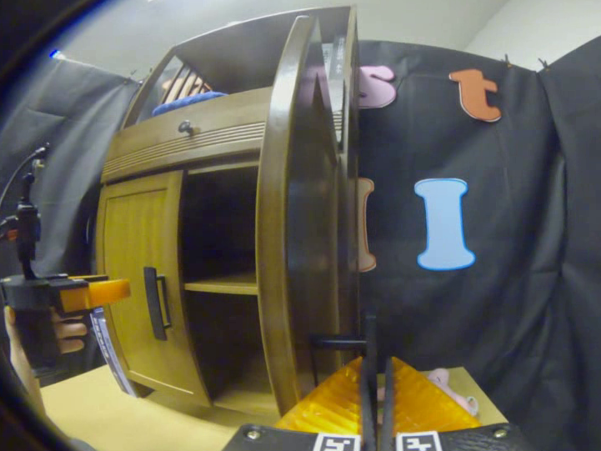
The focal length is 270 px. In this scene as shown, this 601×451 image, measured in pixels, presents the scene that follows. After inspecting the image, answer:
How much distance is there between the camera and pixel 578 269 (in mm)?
491

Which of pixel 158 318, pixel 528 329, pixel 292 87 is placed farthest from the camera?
pixel 528 329

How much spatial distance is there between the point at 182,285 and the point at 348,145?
390mm

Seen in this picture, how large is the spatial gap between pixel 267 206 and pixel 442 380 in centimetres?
64.9

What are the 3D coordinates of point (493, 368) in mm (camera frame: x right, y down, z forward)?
(623, 561, 608)

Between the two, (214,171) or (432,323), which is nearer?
(214,171)

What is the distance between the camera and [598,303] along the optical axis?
37.7cm

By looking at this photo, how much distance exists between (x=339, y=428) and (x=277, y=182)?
128 millimetres

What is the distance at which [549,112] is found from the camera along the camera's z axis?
0.644 meters

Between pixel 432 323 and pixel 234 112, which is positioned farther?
pixel 432 323

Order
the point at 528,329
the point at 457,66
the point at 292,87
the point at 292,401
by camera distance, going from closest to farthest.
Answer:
the point at 292,401
the point at 292,87
the point at 528,329
the point at 457,66

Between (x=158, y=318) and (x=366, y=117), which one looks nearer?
(x=158, y=318)

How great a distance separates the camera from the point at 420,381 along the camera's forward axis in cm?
9.3

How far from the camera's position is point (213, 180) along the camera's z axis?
48.6 cm

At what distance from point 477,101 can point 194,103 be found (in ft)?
3.099

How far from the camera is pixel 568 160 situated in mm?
568

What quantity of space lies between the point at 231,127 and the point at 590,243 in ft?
3.371

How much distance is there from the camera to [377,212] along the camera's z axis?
78.3 cm

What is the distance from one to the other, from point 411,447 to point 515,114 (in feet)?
3.860

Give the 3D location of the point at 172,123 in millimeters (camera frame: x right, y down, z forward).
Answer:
(-273, -230, 461)

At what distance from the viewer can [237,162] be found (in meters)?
0.428

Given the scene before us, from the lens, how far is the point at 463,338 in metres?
0.660

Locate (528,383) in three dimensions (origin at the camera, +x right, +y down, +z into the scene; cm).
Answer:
(78.0, 65.8, 53.7)
